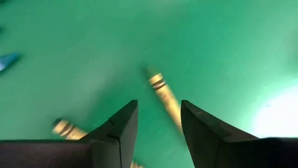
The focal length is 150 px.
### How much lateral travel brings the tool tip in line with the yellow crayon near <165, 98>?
right by 6 millimeters

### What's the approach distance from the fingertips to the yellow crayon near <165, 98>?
32 millimeters

